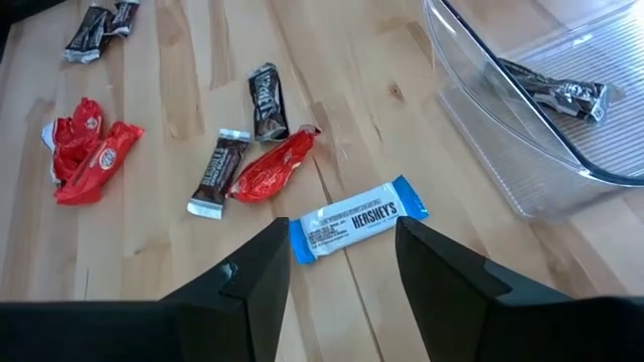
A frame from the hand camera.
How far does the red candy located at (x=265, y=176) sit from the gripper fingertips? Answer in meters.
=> 0.151
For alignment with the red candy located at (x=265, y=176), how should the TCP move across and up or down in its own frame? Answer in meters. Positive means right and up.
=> [-0.054, -0.029]
